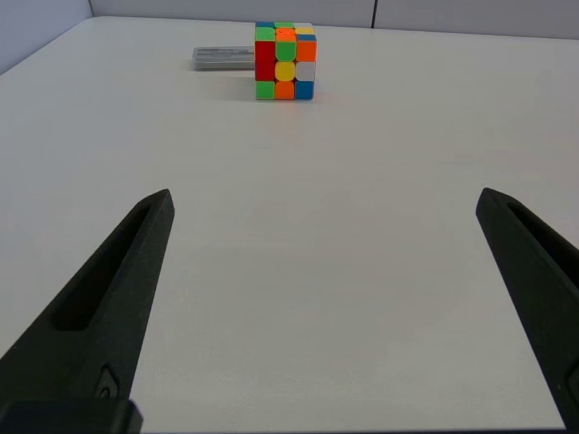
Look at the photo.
Operator: What depth does the camera see the grey slab at pixel 223,57 at? Don't use digits.
Robot: Forty-four centimetres.
Operator: Checking: how far is pixel 220,371 from my camera right now? Don't use digits.
Robot: Eighteen centimetres.
Operator: Checking: how far is pixel 471,221 from my camera right now? Don't use digits.
Robot: Twenty-six centimetres.
Operator: does pixel 543,421 sit further than 11 centimetres away from the lens
Robot: Yes.
Operator: Given pixel 539,124 and pixel 352,267, return the one farther from the camera.
Robot: Pixel 539,124.
Operator: distance camera pixel 332,241
Don't use digits.
Robot: Twenty-five centimetres.
Operator: Quick one: depth of pixel 445,135? Don't use digits.
Robot: Thirty-five centimetres.
Operator: Please give distance of the grey slab at pixel 223,57 from pixel 471,221. Don't use digits.
Robot: Thirty-one centimetres.
